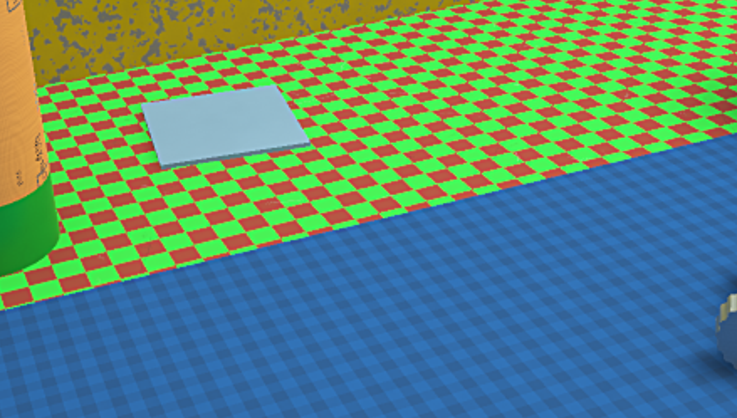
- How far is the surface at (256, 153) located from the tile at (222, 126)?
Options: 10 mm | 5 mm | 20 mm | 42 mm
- 42 mm
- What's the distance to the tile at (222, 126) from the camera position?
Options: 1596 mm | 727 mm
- 727 mm
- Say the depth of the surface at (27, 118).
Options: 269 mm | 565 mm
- 565 mm
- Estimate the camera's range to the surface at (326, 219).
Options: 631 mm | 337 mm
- 631 mm
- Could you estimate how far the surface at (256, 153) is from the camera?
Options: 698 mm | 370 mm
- 698 mm
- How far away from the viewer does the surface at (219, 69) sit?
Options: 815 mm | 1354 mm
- 815 mm
